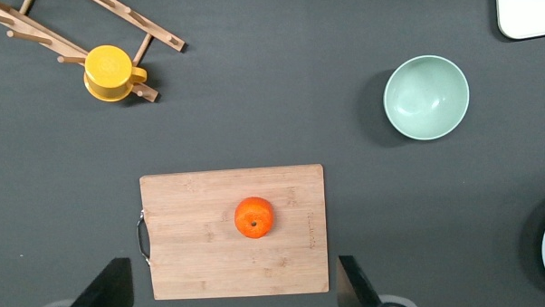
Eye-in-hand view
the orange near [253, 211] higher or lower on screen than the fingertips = higher
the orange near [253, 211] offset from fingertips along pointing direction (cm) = 41
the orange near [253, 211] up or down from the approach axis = down
